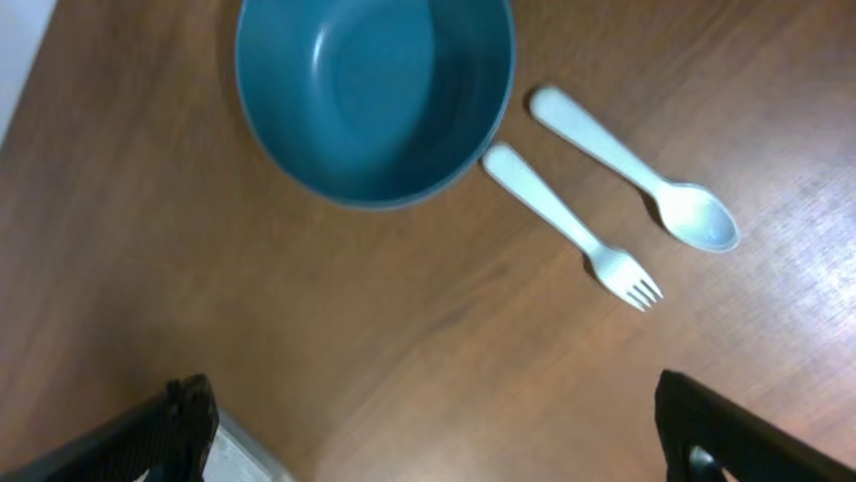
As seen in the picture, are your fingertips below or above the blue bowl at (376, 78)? Below.
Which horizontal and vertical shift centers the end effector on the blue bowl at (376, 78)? Left by 4 centimeters, up by 5 centimeters.
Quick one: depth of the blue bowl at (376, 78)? 31 centimeters.
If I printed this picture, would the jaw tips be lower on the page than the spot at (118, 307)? Yes.
